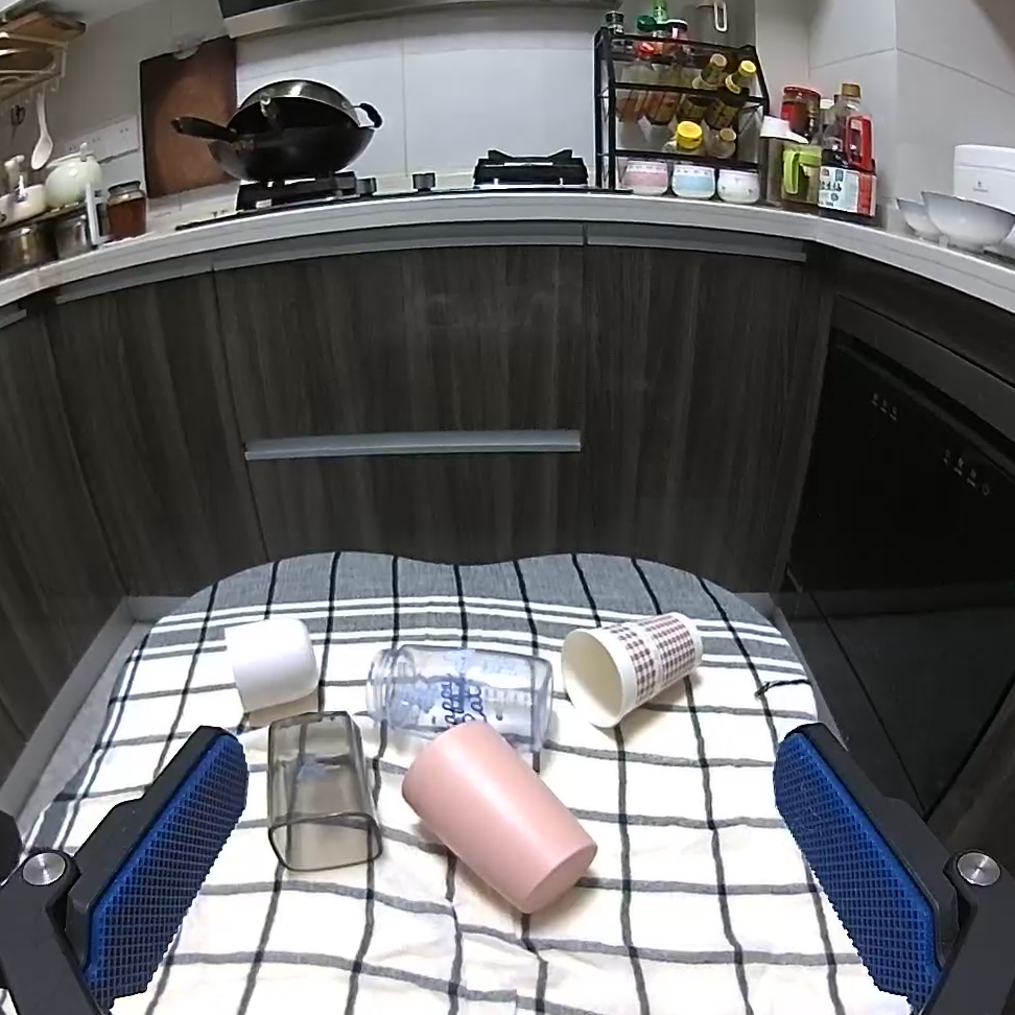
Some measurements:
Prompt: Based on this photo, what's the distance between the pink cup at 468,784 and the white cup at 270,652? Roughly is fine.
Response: 20 cm

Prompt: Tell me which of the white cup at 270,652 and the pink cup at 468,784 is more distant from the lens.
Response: the white cup

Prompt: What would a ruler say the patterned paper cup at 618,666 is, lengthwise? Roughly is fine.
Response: 11 cm

